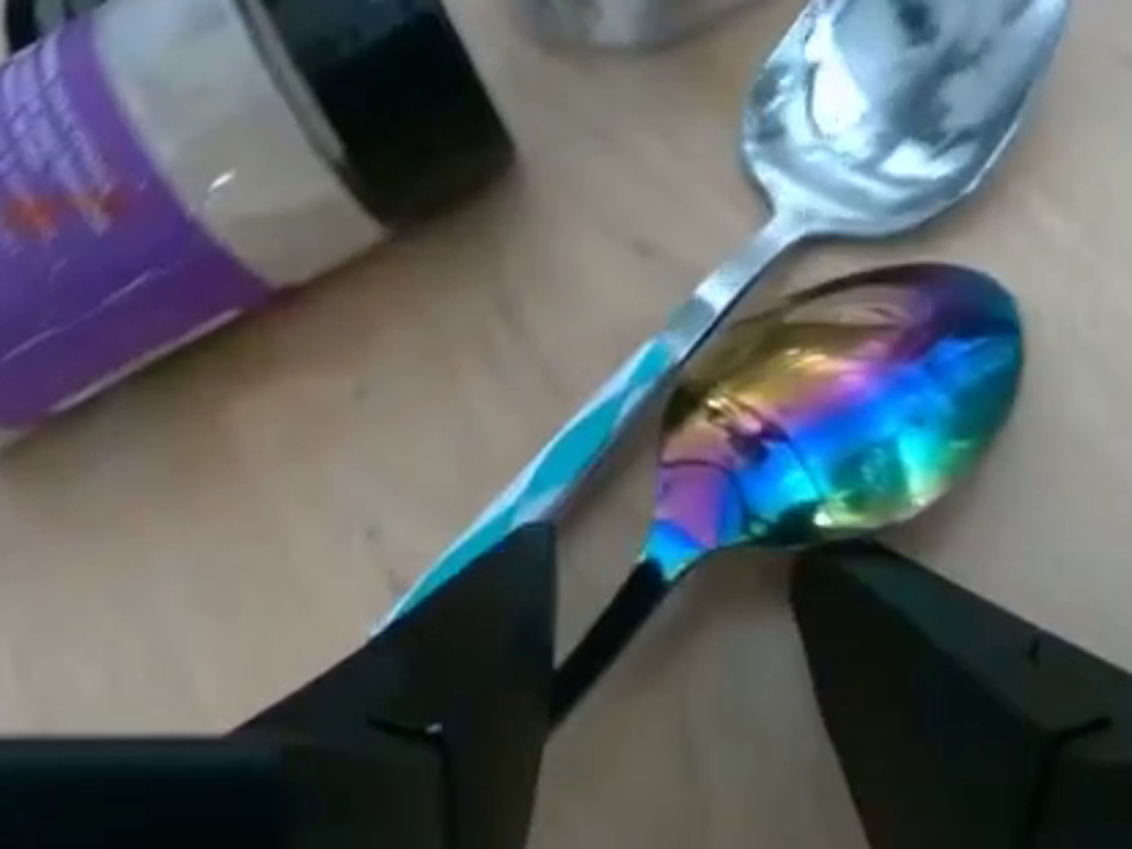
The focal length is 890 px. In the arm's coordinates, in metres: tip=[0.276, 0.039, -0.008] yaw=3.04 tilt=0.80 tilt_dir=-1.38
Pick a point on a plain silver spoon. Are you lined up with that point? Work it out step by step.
Plain silver spoon: at (902, 42)
Going straight down, the gripper lands at: (674, 552)
Gap right in the image ≈ 0.035 m
Gap up in the image ≈ 0.061 m
Image right, in the arm's axes = (cos(yaw), sin(yaw)) = (cos(3.04), sin(3.04)) = (-0.995, 0.101)
Image up, in the arm's axes = (-sin(yaw), cos(yaw)) = (-0.101, -0.995)
Move = gap right · image right + gap up · image up = 0.035 · (-0.995, 0.101) + 0.061 · (-0.101, -0.995) = (-0.041, -0.057) m
Target = tip + move = (0.276, 0.039) + (-0.041, -0.057) = (0.235, -0.018) m
Distance to move = √((-0.041)² + (-0.057)²) = 0.070 m
Lined up (within 0.02 m)? 0.070 ≥ 0.02, so no
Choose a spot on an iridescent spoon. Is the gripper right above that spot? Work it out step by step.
Iridescent spoon: at (833, 427)
Going straight down, the gripper lands at: (674, 552)
Gap right in the image ≈ 0.021 m
Gap up in the image ≈ 0.008 m
Image right, in the arm's axes = (cos(yaw), sin(yaw)) = (cos(3.04), sin(3.04)) = (-0.995, 0.101)
Image up, in the arm's axes = (-sin(yaw), cos(yaw)) = (-0.101, -0.995)
Move = gap right · image right + gap up · image up = 0.021 · (-0.995, 0.101) + 0.008 · (-0.101, -0.995) = (-0.022, -0.006) m
Target = tip + move = (0.276, 0.039) + (-0.022, -0.006) = (0.254, 0.033) m
Distance to move = √((-0.022)² + (-0.006)²) = 0.023 m
Lined up (within 0.02 m)? 0.023 ≥ 0.02, so no
